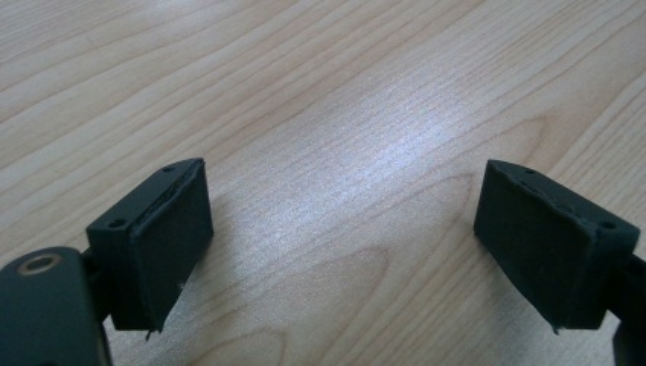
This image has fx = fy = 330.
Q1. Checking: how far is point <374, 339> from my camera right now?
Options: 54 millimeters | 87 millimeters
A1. 87 millimeters

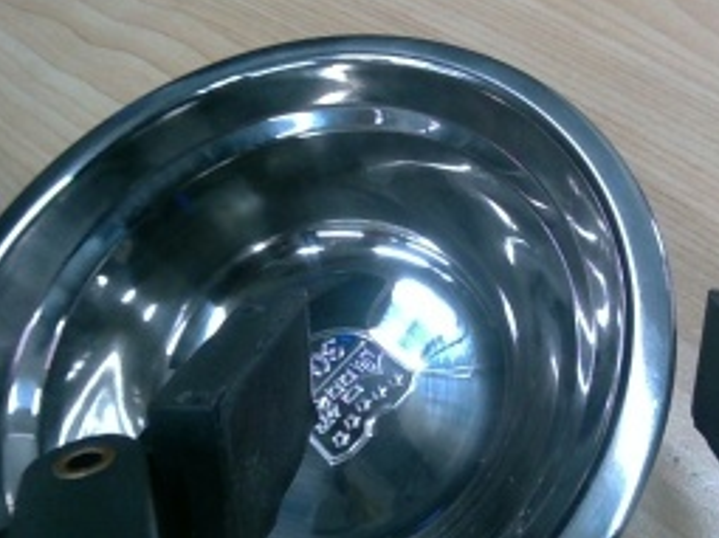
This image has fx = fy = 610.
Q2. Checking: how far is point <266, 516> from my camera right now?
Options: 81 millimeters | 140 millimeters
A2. 81 millimeters

